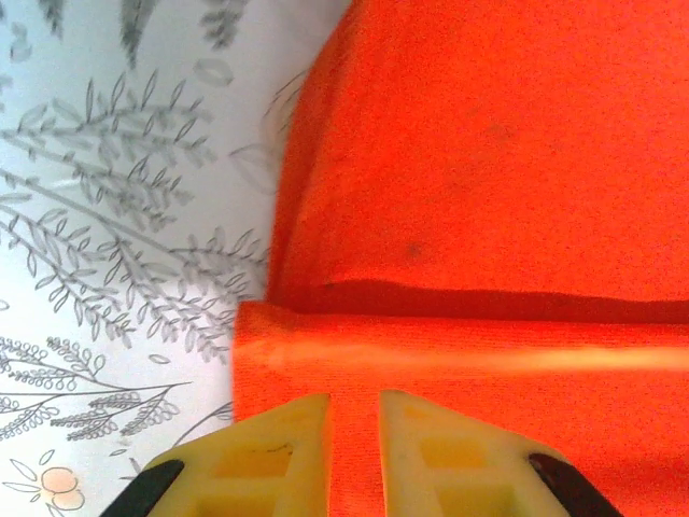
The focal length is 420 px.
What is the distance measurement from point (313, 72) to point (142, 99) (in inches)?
1.78

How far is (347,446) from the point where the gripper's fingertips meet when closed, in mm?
50

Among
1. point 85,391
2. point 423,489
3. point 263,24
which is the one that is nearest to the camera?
point 423,489

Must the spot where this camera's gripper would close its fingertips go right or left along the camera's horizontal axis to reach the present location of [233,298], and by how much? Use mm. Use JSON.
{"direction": "left", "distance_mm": 36}

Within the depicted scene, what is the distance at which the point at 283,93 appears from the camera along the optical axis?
0.11 metres

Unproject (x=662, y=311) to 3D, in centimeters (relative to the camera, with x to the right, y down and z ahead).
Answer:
(10.9, 1.8, 14.4)

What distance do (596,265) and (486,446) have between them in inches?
3.76

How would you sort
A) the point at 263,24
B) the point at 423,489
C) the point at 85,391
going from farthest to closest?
1. the point at 85,391
2. the point at 263,24
3. the point at 423,489

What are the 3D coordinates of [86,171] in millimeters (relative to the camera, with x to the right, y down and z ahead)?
(-70, -23, 111)

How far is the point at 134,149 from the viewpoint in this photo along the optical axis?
0.365 feet

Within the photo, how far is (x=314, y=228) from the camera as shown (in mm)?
121

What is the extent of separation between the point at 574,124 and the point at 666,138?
0.03 m

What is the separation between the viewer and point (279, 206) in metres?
0.12

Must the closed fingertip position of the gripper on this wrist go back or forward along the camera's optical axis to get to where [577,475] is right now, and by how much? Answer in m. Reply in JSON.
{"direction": "back", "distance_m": 0.036}

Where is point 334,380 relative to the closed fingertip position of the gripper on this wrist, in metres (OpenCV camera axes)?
(-0.006, 0.003, 0.035)

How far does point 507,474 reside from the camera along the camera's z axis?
59 mm

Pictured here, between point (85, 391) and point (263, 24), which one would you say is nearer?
point (263, 24)

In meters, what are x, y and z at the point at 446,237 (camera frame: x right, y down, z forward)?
(0.030, -0.007, 0.128)

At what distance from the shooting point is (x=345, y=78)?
11.0 cm

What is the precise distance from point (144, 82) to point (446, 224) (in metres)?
0.09

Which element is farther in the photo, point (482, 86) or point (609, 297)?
point (609, 297)

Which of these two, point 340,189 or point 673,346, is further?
point 673,346

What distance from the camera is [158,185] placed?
0.11 meters

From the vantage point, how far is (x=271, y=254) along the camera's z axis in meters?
0.12

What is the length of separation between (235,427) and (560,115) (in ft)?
0.39

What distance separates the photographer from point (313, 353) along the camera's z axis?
12.5 cm

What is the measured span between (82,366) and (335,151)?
3.90 inches
